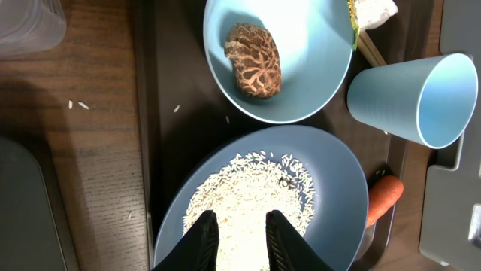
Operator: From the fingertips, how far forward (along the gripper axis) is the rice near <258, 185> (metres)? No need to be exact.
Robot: Approximately 0.12 metres.
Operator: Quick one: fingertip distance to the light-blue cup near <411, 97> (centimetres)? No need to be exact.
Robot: About 17 centimetres.
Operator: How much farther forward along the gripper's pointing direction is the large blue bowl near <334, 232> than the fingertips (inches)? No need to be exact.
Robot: Around 5 inches forward.
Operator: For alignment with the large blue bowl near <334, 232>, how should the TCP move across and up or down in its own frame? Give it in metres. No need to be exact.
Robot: It's 0.10 metres right and 0.14 metres down.
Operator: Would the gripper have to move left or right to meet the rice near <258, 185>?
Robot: Pretty sure it's right.
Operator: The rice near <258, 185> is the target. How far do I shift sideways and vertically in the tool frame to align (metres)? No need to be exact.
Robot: You'd move 0.02 metres right and 0.08 metres down.
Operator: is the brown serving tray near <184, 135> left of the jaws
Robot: Yes.
